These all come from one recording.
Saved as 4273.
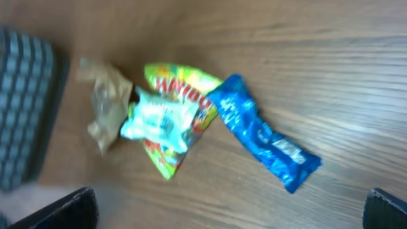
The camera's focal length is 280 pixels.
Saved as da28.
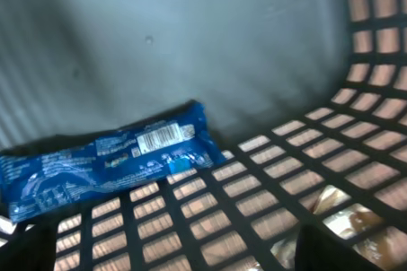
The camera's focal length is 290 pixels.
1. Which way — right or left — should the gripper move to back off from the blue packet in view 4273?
Left
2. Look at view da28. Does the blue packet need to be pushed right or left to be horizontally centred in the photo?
Right
